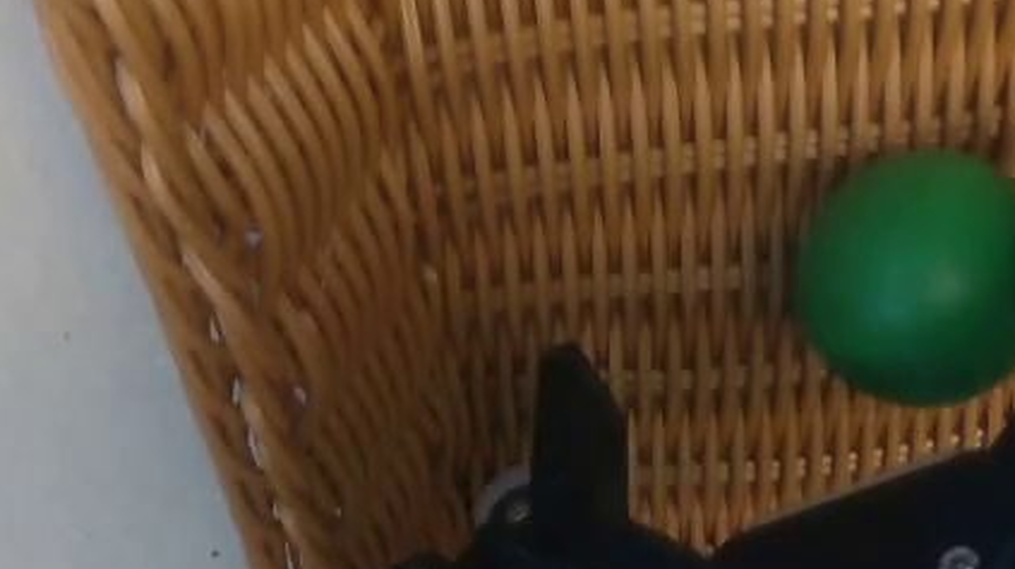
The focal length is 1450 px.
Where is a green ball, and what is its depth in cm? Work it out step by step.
Position in the image: (927, 255)
Edge pixels: (926, 152), (926, 404)
Size in pixels = 404 - 152 = 252 px
True size ~ 4.2 cm
Depth = focal length * true size / size in pixels = 1450 * 4.2 / 252 = 24.2 cm
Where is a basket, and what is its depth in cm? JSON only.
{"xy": [425, 128], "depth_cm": 24.4}
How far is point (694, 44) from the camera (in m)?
0.242
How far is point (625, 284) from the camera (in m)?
0.269
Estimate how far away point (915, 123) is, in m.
0.256
